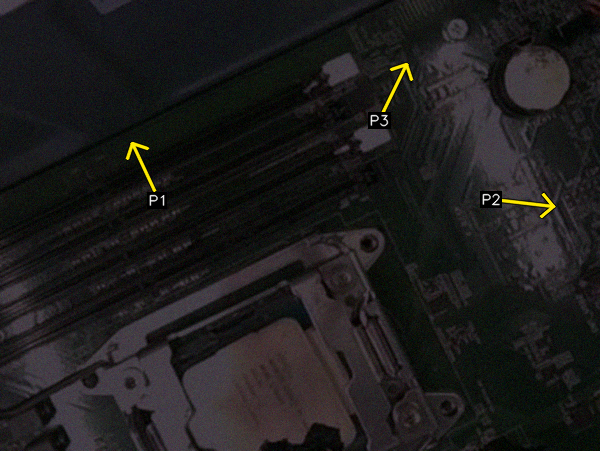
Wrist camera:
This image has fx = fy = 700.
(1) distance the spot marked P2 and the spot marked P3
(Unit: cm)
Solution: 6.3 cm
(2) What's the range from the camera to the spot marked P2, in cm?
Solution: 22.0 cm
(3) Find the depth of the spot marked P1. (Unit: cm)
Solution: 20.8 cm
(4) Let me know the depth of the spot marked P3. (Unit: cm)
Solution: 21.4 cm
